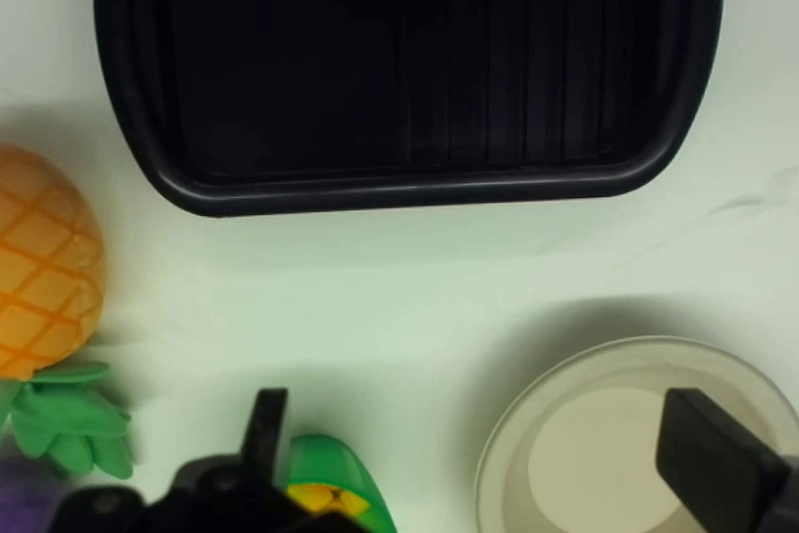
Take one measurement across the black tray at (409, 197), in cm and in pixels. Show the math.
Physical span ~ 25.2 cm
Opposite edges: (111, 102), (700, 102)
Span in the image = 700 - 111 = 589 px
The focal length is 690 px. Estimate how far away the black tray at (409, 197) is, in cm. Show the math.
Depth = focal length * physical span / span in the image = 690 * 25.2 / 589 = 29.5 cm
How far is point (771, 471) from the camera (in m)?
0.12
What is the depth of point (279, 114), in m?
0.32
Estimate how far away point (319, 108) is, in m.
0.32
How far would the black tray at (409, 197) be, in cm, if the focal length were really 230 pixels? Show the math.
Depth = focal length * physical span / span in the image = 230 * 25.2 / 589 = 9.8 cm
